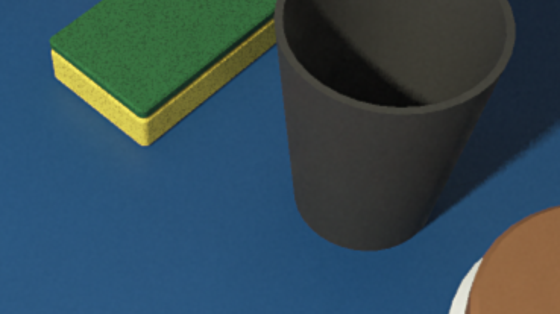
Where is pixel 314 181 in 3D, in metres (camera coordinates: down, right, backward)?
(0.010, 0.014, -0.476)

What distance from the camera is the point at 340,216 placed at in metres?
0.486

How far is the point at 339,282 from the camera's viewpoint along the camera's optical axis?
1.636 ft

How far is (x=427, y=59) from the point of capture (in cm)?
49.7

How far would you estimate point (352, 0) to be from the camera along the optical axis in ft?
1.579

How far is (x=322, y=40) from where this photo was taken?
0.488 meters

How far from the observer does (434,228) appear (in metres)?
0.517

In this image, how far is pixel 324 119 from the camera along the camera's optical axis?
1.419ft

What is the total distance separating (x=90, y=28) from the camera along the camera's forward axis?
0.541 metres

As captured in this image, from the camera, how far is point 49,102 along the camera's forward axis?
0.548 meters

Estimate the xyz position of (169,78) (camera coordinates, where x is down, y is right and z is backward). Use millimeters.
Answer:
(-34, -48, -525)
